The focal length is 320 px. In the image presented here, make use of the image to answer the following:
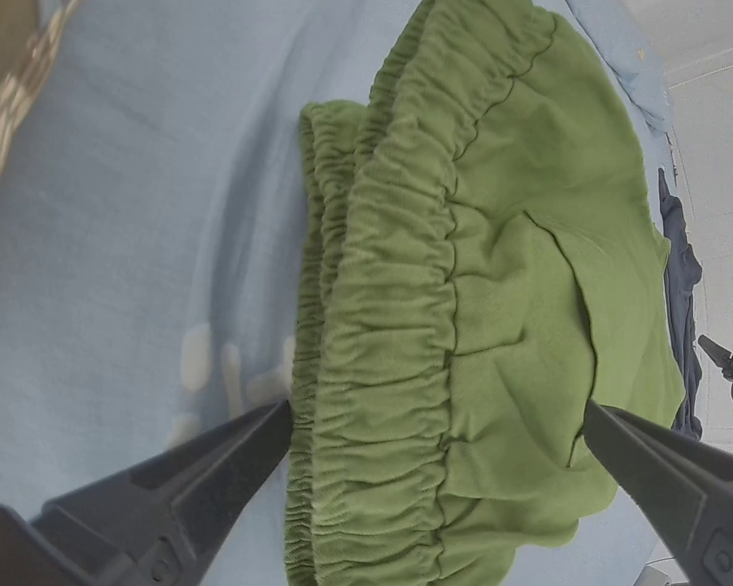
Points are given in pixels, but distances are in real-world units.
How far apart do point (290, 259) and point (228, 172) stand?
0.099ft

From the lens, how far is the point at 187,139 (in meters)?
0.078

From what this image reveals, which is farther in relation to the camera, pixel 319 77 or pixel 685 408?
pixel 685 408

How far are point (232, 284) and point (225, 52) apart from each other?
0.237ft

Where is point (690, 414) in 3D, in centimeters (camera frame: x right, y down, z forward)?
(65.3, 28.9, 43.2)

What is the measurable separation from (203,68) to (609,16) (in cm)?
63.5

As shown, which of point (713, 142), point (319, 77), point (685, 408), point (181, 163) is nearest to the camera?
point (181, 163)

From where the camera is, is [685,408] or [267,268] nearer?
[267,268]

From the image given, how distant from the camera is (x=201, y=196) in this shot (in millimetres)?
80

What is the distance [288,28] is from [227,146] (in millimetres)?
55

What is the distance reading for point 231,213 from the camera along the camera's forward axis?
0.276ft

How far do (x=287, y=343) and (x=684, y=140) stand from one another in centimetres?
129.6

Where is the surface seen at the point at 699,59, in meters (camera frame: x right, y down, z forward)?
(1.156, -0.828, 0.540)

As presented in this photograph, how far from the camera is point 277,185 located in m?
0.091

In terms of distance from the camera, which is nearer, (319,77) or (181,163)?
(181,163)

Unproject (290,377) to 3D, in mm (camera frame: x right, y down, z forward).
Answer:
(-22, 24, 90)

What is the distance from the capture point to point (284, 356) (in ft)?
0.296

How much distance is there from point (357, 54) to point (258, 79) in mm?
47

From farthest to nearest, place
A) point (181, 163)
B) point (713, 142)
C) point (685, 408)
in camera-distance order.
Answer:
point (713, 142)
point (685, 408)
point (181, 163)

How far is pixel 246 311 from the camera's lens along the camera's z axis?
0.281ft

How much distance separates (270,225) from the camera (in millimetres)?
90

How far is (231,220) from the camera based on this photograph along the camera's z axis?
84 millimetres

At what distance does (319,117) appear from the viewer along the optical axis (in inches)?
3.49
